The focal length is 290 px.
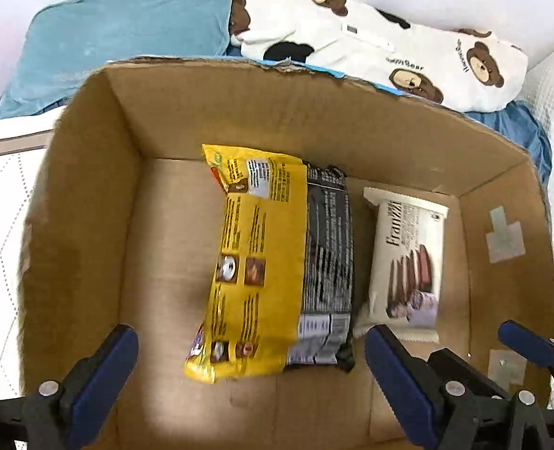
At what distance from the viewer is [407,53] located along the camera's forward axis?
2.327ft

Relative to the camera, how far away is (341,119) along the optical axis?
0.639ft

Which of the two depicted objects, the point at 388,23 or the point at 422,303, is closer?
the point at 422,303

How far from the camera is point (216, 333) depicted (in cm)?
16.9

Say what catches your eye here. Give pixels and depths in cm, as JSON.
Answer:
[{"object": "cardboard box", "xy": [80, 215], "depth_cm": 14.1}]

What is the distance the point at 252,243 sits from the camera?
18.6 cm

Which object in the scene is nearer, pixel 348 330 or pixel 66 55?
pixel 348 330

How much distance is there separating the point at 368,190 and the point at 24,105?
0.99 m

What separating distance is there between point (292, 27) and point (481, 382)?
2.801ft

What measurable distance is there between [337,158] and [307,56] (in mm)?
606

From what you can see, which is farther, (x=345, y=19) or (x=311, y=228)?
(x=345, y=19)

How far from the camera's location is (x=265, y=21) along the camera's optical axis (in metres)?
0.67

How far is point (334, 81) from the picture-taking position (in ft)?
0.54

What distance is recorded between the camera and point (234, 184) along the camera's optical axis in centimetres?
19.7

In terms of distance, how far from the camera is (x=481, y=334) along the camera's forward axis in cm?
22.0

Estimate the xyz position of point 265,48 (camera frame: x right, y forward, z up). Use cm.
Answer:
(-2.2, 68.3, 47.6)

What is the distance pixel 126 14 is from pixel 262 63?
2.724 feet

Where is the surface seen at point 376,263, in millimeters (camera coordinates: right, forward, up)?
(76, 211, -28)
